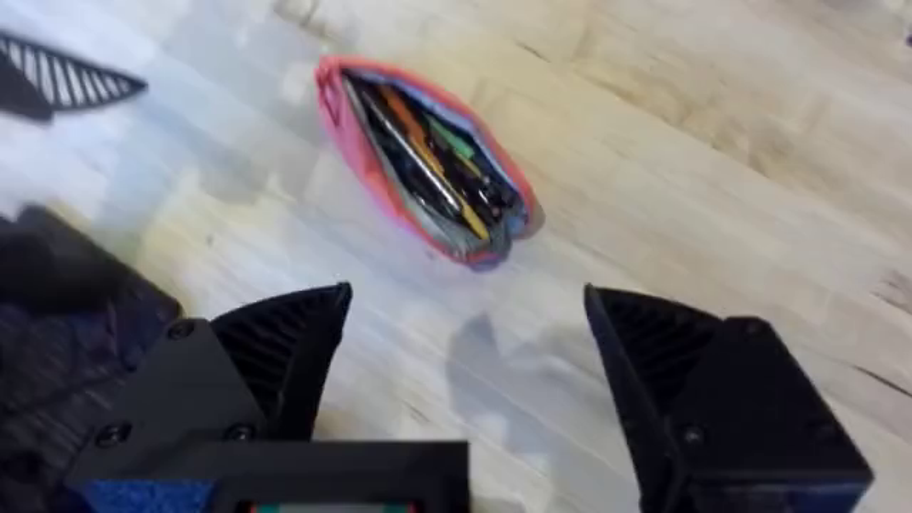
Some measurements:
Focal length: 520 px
**Question:** width of the bag?
A) 14.9 cm
B) 10.4 cm
**Answer:** B)

**Question:** Guess how far the bag is from the lens.
A) 43.8 cm
B) 66.9 cm
**Answer:** A)

**Question:** What's your best estimate of how long the bag is?
A) 60.2 cm
B) 21.2 cm
C) 12.6 cm
D) 35.7 cm
**Answer:** B)

